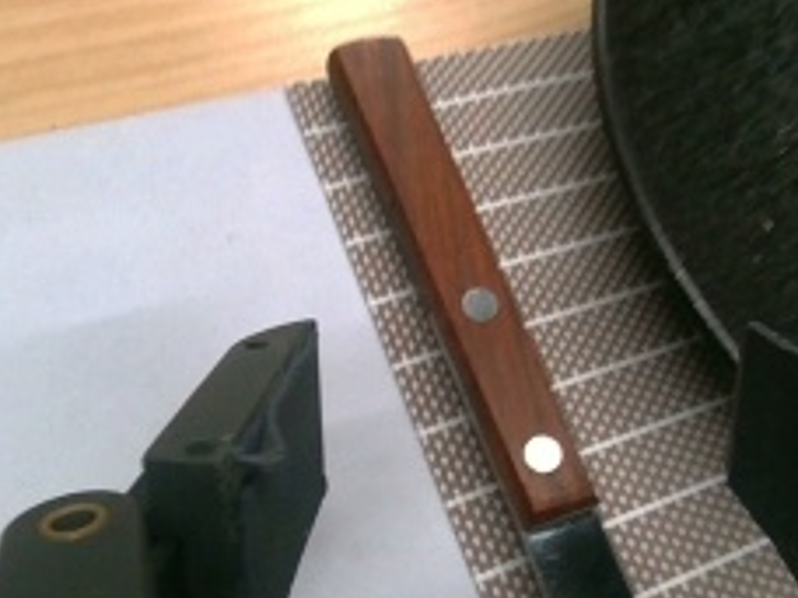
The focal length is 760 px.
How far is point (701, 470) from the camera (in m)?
0.14
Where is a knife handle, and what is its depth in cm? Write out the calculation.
Location: (372, 68)
Edges: (420, 295), (494, 264)
Span in pixels = √((494 − 420)² + (295 − 264)²) = 80 px
Real span ≈ 1.4 cm
Depth = focal length × real span ÷ span in pixels = 760 × 1.4 ÷ 80 = 13.3 cm
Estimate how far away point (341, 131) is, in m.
0.15
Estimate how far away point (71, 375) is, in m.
0.12
